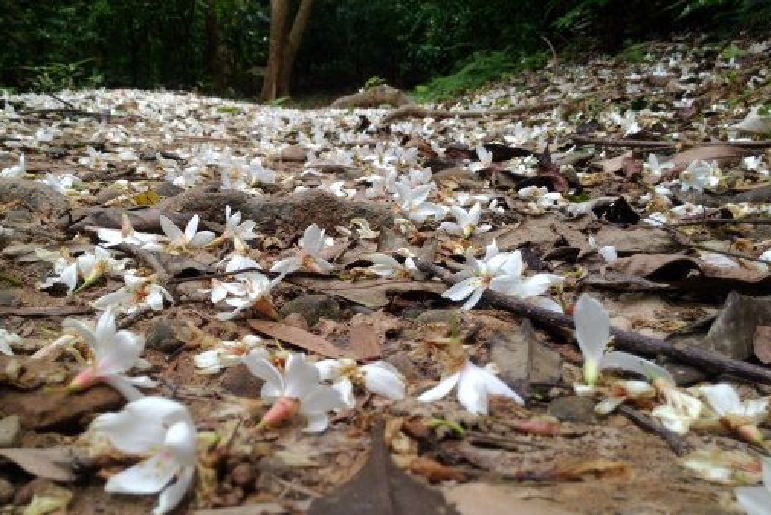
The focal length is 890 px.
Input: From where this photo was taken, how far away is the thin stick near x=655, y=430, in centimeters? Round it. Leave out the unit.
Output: 37
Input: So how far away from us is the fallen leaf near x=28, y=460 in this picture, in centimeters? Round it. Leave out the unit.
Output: 35
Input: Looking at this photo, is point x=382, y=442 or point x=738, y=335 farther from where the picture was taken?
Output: point x=738, y=335
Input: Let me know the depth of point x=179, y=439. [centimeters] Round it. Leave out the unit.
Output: 32
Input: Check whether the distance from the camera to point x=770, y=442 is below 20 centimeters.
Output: no
